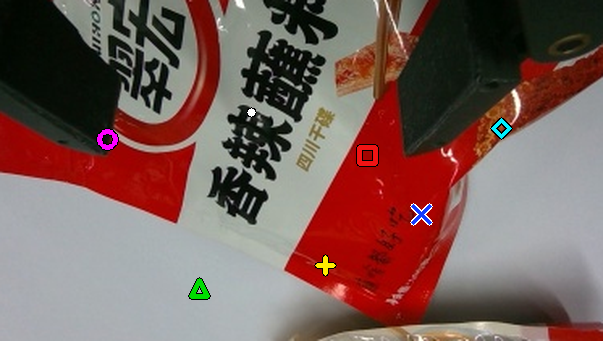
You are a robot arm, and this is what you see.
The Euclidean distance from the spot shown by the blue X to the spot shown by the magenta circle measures 3.9 inches.
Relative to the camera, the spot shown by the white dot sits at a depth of 5.2 inches.
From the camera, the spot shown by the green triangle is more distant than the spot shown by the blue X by 3.0 inches.
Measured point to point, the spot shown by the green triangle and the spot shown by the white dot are 4.7 inches apart.
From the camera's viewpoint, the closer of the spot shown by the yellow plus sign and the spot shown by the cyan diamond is the spot shown by the cyan diamond.
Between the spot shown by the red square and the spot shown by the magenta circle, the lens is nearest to the spot shown by the magenta circle.
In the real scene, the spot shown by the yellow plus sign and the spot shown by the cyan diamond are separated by 3.6 inches, point to point.
